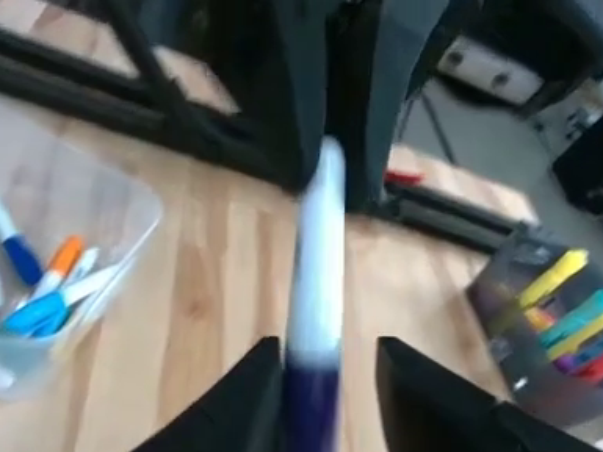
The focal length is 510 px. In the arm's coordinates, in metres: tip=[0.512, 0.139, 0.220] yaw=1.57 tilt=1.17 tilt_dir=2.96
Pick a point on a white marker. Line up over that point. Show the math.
White marker: at (318, 268)
Going straight down, the gripper lands: below the image
Error right in the image ≈ -0.013 m
Error up in the image ≈ 0.009 m
Image right, in the arm's axes = (cos(yaw), sin(yaw)) = (cos(1.57), sin(1.57)) = (0.001, 1.000)
Image up, in the arm's axes = (-sin(yaw), cos(yaw)) = (-1.000, 0.001)
Move = error right × image right + error up × image up = -0.013 × (0.001, 1.000) + 0.009 × (-1.000, 0.001) = (-0.009, -0.013) m
Target = tip + move = (0.512, 0.139) + (-0.009, -0.013) = (0.503, 0.126) m
Distance to move = √((-0.009)² + (-0.013)²) = 0.016 m
Lined up before the move (within 0.02 m)? 0.016 < 0.02, so yes
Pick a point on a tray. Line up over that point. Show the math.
Tray: at (132, 197)
Going straight down, the gripper lands: below the image
Error right in the image ≈ -0.071 m
Error up in the image ≈ 0.287 m
Image right, in the arm's axes = (cos(yaw), sin(yaw)) = (cos(1.57), sin(1.57)) = (0.001, 1.000)
Image up, in the arm's axes = (-sin(yaw), cos(yaw)) = (-1.000, 0.001)
Move = error right × image right + error up × image up = -0.071 × (0.001, 1.000) + 0.287 × (-1.000, 0.001) = (-0.287, -0.071) m
Target = tip + move = (0.512, 0.139) + (-0.287, -0.071) = (0.225, 0.068) m
Distance to move = √((-0.287)² + (-0.071)²) = 0.296 m
Lined up before the move (within 0.02 m)? 0.296 ≥ 0.02, so no
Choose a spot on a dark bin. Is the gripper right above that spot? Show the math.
Dark bin: at (530, 338)
Going straight down, the gripper lands: below the image
Error right in the image ≈ 0.305 m
Error up in the image ≈ 0.230 m
Image right, in the arm's axes = (cos(yaw), sin(yaw)) = (cos(1.57), sin(1.57)) = (0.001, 1.000)
Image up, in the arm's axes = (-sin(yaw), cos(yaw)) = (-1.000, 0.001)
Move = error right × image right + error up × image up = 0.305 × (0.001, 1.000) + 0.230 × (-1.000, 0.001) = (-0.230, 0.305) m
Target = tip + move = (0.512, 0.139) + (-0.230, 0.305) = (0.282, 0.444) m
Distance to move = √((-0.230)² + 0.305²) = 0.382 m
Lined up (within 0.02 m)? 0.382 ≥ 0.02, so no
